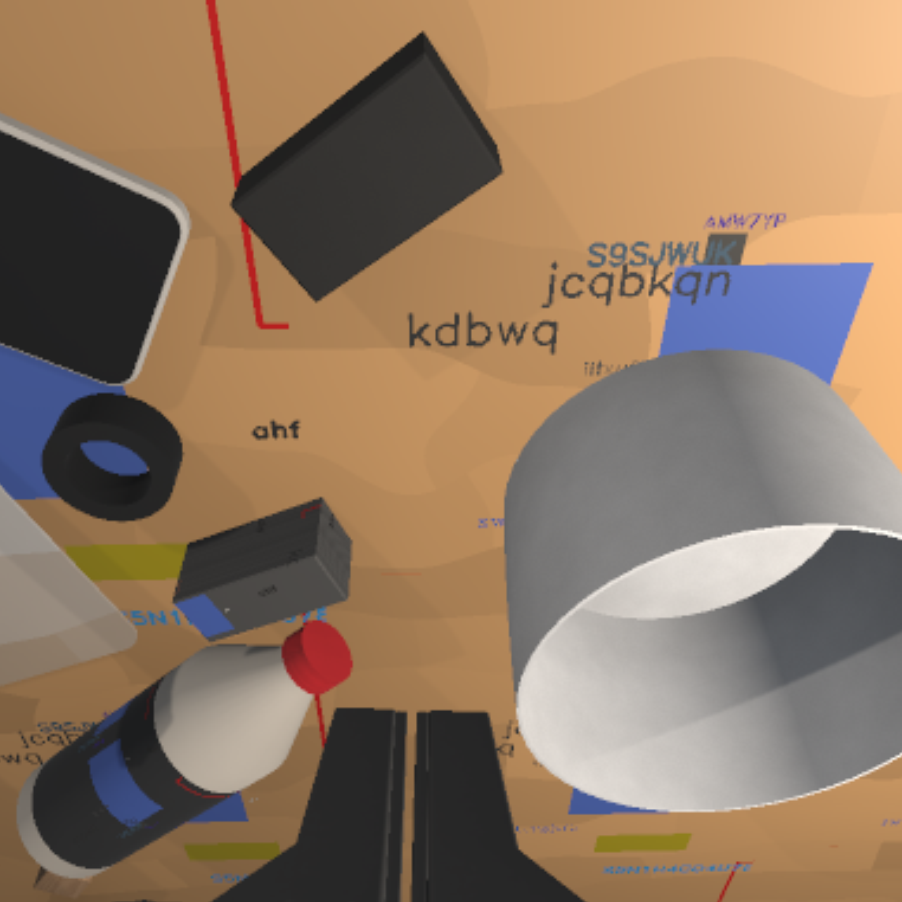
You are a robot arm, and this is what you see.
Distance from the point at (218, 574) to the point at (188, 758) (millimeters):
90 millimetres
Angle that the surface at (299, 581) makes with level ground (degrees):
0 degrees
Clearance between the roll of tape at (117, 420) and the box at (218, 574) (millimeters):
32 millimetres
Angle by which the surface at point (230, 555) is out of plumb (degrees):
0 degrees
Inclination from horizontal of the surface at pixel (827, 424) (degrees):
87 degrees
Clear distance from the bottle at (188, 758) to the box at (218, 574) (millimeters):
14 millimetres
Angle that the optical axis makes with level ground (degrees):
52 degrees
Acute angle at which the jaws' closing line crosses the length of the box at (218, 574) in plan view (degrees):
25 degrees
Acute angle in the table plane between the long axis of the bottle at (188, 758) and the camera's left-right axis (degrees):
42 degrees
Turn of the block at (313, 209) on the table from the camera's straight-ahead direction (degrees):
59 degrees
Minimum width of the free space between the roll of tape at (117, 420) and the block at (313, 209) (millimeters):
89 millimetres
